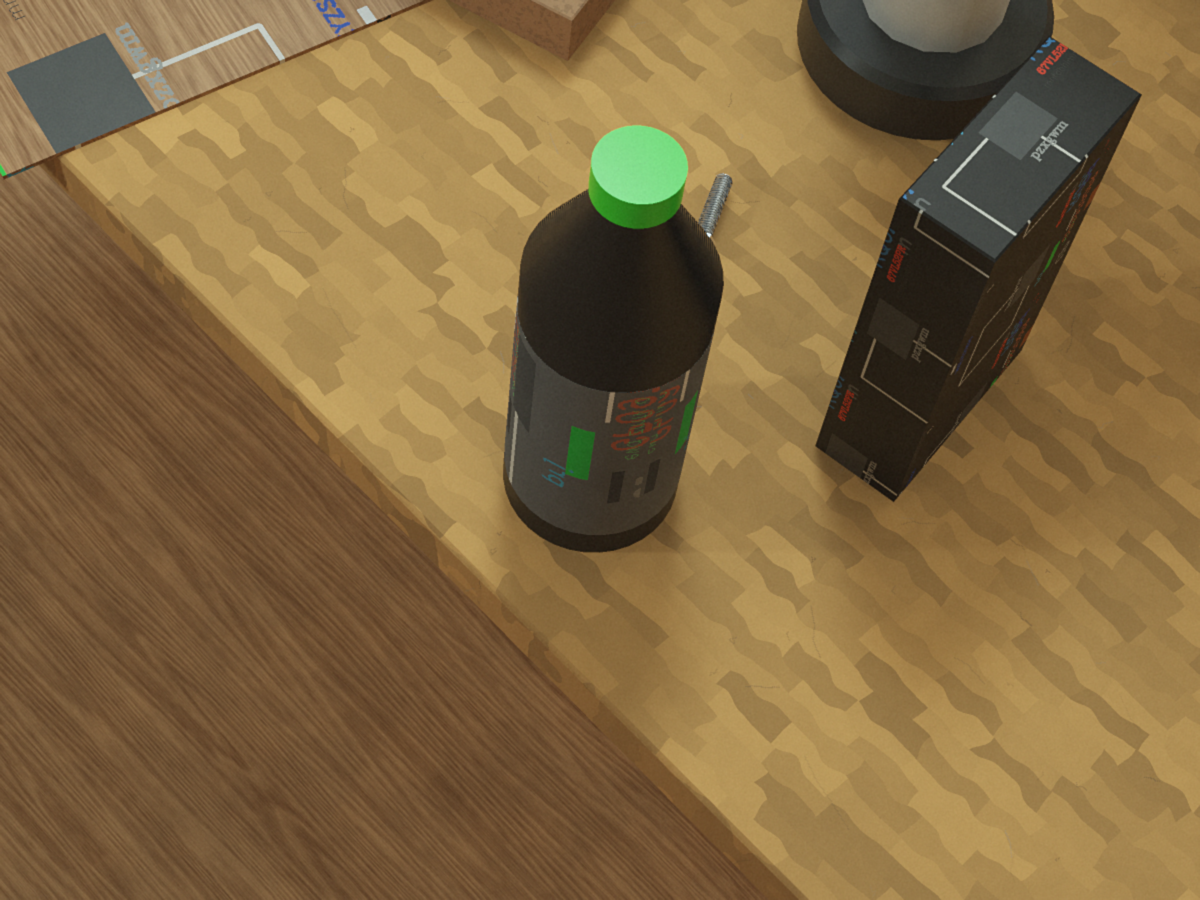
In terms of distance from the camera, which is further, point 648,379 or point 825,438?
point 825,438

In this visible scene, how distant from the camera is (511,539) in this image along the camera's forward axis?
0.831 metres

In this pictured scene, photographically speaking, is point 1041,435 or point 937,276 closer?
point 937,276

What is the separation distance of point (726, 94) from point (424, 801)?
75.2 cm

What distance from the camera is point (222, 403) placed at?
1.697 meters

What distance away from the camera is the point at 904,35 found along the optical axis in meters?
0.917

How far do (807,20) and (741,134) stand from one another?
5.7 centimetres

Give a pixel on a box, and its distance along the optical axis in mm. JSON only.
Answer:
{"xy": [972, 263], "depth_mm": 714}

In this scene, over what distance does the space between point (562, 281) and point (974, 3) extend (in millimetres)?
284

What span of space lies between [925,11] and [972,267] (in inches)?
8.70

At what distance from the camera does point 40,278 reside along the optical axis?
1.739 meters

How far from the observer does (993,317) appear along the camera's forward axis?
0.774 meters

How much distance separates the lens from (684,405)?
2.484 ft

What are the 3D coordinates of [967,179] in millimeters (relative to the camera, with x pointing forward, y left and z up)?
(721, -122, 90)

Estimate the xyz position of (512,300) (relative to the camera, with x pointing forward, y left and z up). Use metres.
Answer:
(0.884, 0.036, 0.061)

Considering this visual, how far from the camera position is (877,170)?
0.931 meters

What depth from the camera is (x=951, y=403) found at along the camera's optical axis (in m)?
0.818
